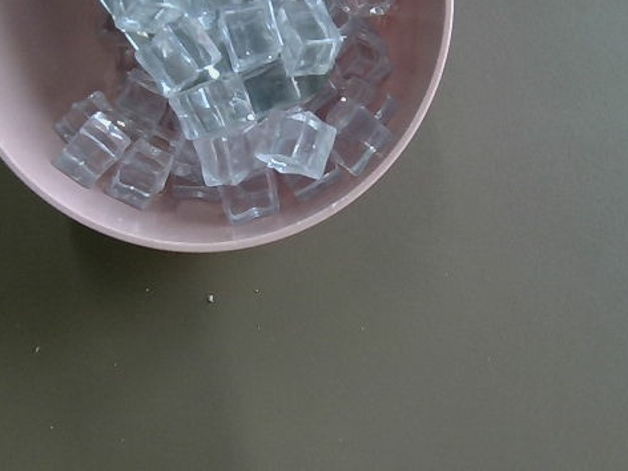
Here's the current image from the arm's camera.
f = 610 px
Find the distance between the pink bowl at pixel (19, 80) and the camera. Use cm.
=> Estimated at 26.8 cm.
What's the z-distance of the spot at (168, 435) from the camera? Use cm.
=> 33.6 cm.
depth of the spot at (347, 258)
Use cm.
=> Estimated at 33.8 cm.
